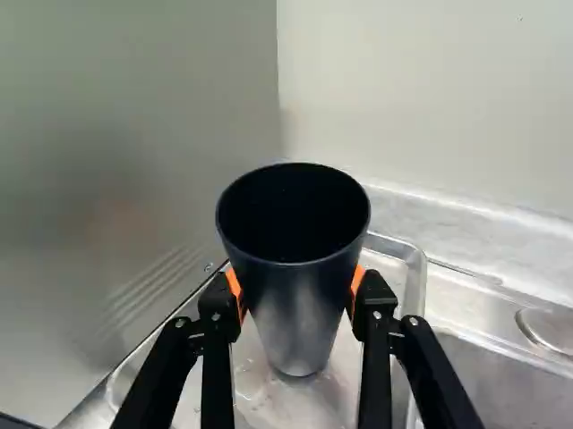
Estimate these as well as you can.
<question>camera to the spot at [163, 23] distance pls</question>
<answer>14.2 cm</answer>
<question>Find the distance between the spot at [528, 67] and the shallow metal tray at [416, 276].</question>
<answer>25.8 cm</answer>
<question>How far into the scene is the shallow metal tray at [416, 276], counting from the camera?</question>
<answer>27.8 cm</answer>
